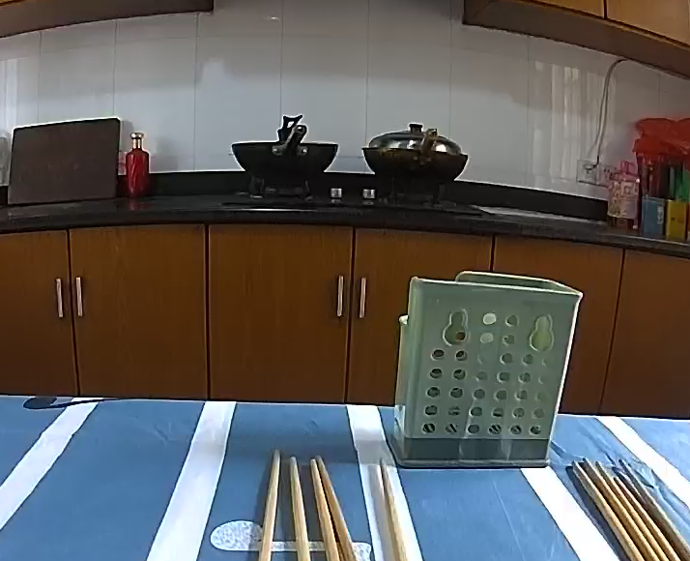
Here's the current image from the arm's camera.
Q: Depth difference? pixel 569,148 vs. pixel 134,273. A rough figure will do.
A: 63 centimetres
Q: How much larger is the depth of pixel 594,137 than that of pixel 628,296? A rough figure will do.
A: 50 centimetres
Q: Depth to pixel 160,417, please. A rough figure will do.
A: 51 centimetres
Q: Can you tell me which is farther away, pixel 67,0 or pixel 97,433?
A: Pixel 67,0
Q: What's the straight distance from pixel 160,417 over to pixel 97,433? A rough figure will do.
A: 6 centimetres
